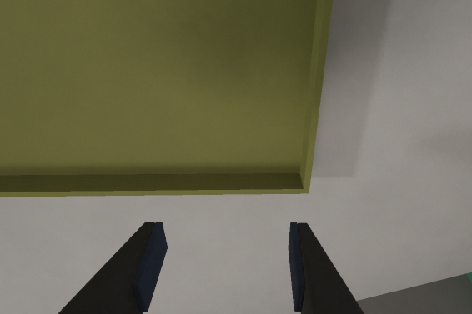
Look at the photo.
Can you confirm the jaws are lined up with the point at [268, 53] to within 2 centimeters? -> No
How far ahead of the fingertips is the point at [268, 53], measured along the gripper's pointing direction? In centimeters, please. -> 7.2 centimeters
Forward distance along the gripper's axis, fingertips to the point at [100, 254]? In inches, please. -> 2.7 inches
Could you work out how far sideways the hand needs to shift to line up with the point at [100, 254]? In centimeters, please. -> 10.0 centimeters left
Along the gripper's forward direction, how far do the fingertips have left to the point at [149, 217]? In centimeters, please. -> 7.1 centimeters
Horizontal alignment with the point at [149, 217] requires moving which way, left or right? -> Left
